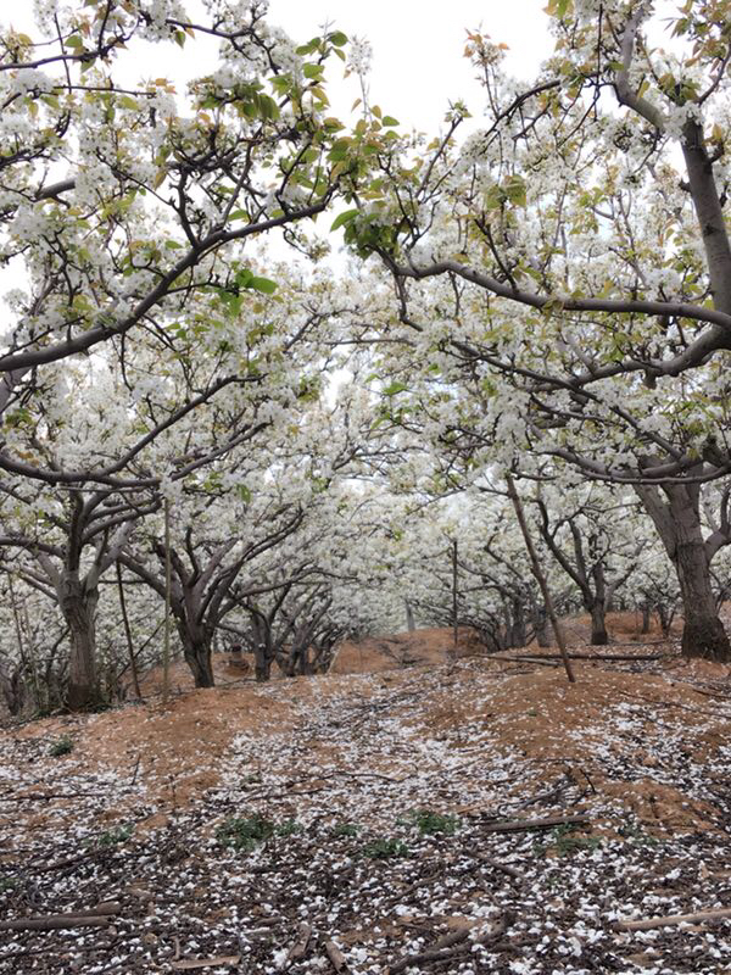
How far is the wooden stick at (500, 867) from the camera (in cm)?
444.1
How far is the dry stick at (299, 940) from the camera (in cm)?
392.2
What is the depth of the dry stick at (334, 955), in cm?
373.8
